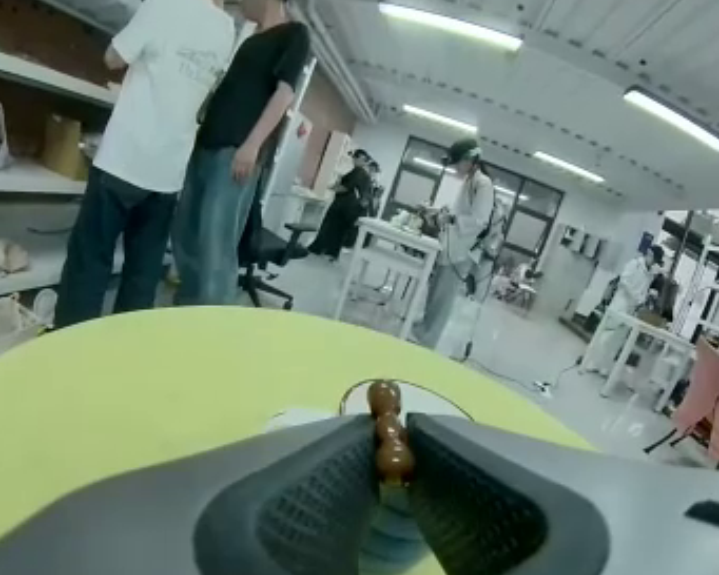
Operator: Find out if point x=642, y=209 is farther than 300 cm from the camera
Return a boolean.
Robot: True
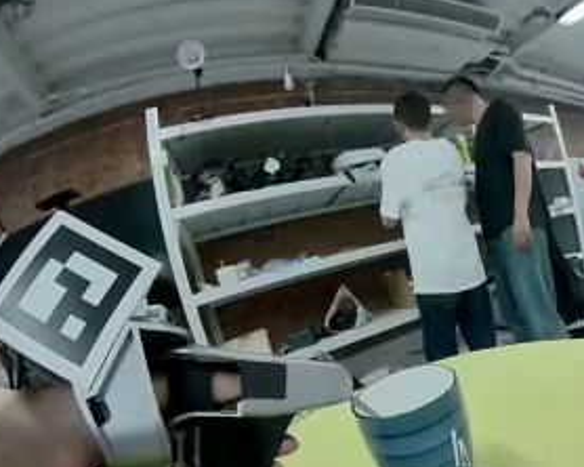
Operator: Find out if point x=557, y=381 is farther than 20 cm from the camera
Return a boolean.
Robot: True
